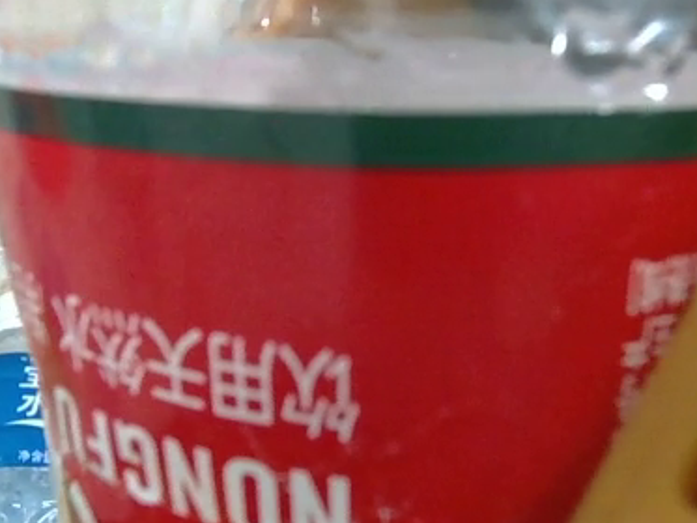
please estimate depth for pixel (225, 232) 4.3 cm
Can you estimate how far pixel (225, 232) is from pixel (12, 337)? 29.1 cm
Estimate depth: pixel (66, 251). 4.7 cm
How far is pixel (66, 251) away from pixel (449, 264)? 2.4 cm
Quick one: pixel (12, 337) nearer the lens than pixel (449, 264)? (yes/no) no
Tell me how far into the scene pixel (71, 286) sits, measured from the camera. 4.8 cm
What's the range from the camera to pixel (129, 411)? 4.8 cm
